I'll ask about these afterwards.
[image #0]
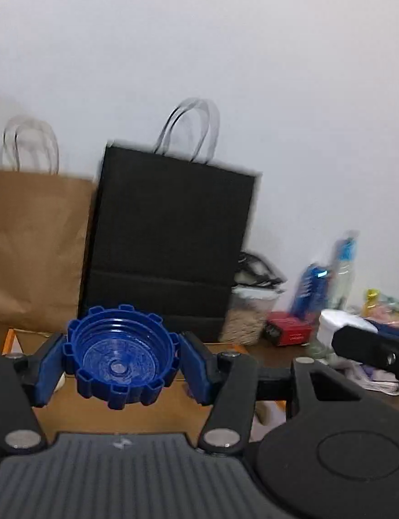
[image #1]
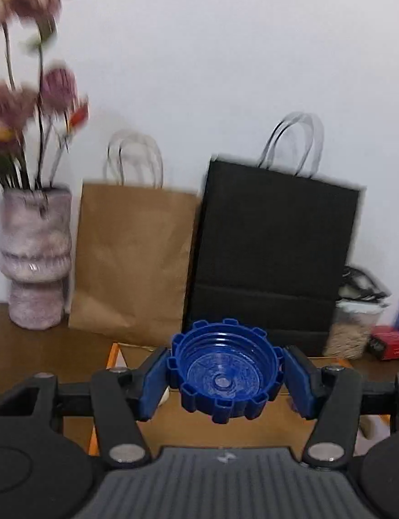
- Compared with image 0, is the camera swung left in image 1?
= yes
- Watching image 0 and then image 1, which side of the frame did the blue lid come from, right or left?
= left
